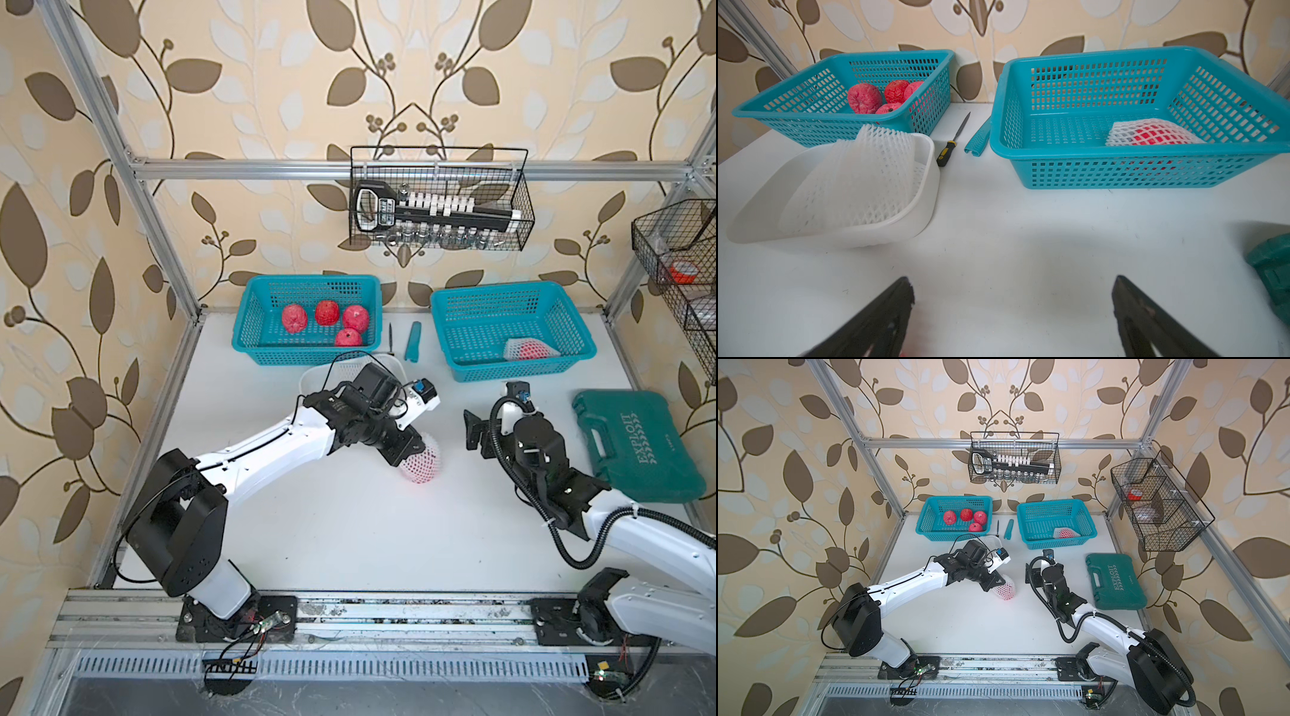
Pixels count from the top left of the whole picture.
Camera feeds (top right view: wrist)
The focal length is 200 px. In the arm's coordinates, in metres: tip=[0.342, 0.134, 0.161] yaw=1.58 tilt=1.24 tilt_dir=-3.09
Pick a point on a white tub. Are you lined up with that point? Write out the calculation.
White tub: pixel (931, 173)
Where the gripper would land if lowered vertically: (1025, 340)
Error right in the picture ≈ -0.124 m
Error up in the picture ≈ 0.172 m
Picture right, in the arm's axes = (cos(yaw), sin(yaw)) = (cos(1.58), sin(1.58)) = (-0.009, 1.000)
Picture up, in the arm's axes = (-sin(yaw), cos(yaw)) = (-1.000, -0.009)
Move = error right × picture right + error up × picture up = -0.124 × (-0.009, 1.000) + 0.172 × (-1.000, -0.009) = (-0.171, -0.126) m
Target = tip + move = (0.342, 0.134) + (-0.171, -0.126) = (0.171, 0.008) m
Length of the move = √((-0.171)² + (-0.126)²) = 0.212 m
Lined up (within 0.02 m)? 0.212 ≥ 0.02, so no
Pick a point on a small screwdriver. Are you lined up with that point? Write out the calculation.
Small screwdriver: pixel (951, 143)
Where the gripper would land if lowered vertically: (1025, 340)
Error right in the picture ≈ -0.132 m
Error up in the picture ≈ 0.288 m
Picture right, in the arm's axes = (cos(yaw), sin(yaw)) = (cos(1.58), sin(1.58)) = (-0.009, 1.000)
Picture up, in the arm's axes = (-sin(yaw), cos(yaw)) = (-1.000, -0.009)
Move = error right × picture right + error up × picture up = -0.132 × (-0.009, 1.000) + 0.288 × (-1.000, -0.009) = (-0.287, -0.135) m
Target = tip + move = (0.342, 0.134) + (-0.287, -0.135) = (0.055, -0.001) m
Length of the move = √((-0.287)² + (-0.135)²) = 0.317 m
Lined up (within 0.02 m)? 0.317 ≥ 0.02, so no
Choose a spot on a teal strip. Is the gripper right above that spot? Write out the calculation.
Teal strip: pixel (979, 139)
Where the gripper would land if lowered vertically: (1025, 340)
Error right in the picture ≈ -0.074 m
Error up in the picture ≈ 0.292 m
Picture right, in the arm's axes = (cos(yaw), sin(yaw)) = (cos(1.58), sin(1.58)) = (-0.009, 1.000)
Picture up, in the arm's axes = (-sin(yaw), cos(yaw)) = (-1.000, -0.009)
Move = error right × picture right + error up × picture up = -0.074 × (-0.009, 1.000) + 0.292 × (-1.000, -0.009) = (-0.291, -0.077) m
Target = tip + move = (0.342, 0.134) + (-0.291, -0.077) = (0.051, 0.057) m
Length of the move = √((-0.291)² + (-0.077)²) = 0.301 m
Lined up (within 0.02 m)? 0.301 ≥ 0.02, so no
